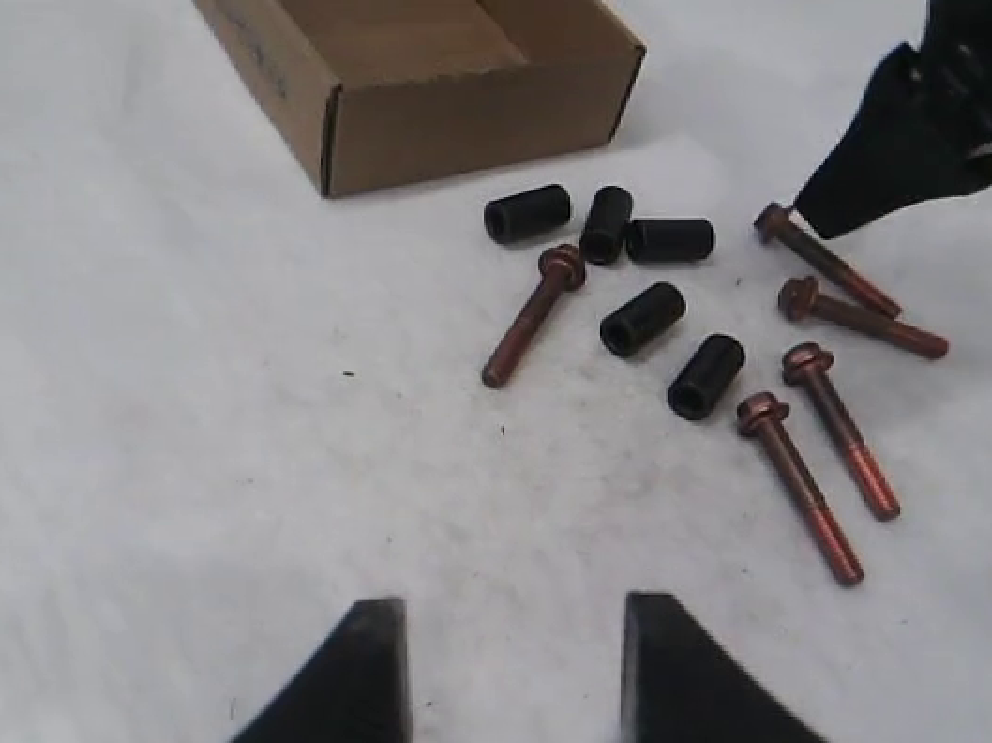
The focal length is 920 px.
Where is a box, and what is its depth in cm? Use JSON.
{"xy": [449, 85], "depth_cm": 35.9}
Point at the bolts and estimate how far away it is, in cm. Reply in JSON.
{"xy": [799, 486], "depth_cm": 32.8}
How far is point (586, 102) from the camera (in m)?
0.407
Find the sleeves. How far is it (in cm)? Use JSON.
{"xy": [644, 316], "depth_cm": 35.5}
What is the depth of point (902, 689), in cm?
29.2
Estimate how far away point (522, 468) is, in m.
0.314
